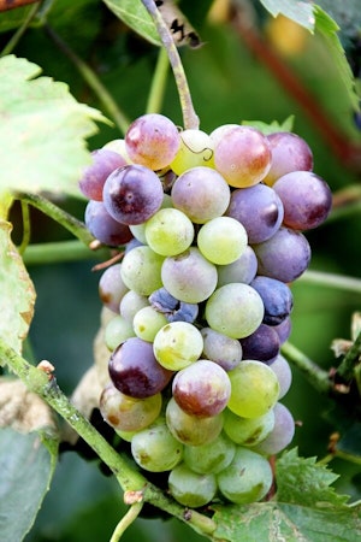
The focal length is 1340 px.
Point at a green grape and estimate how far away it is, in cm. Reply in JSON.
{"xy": [253, 389], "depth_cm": 36.7}
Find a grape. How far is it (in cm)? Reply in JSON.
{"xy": [137, 370], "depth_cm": 36.5}
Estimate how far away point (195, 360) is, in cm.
36.3
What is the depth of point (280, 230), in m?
0.376
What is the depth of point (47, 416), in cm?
41.9
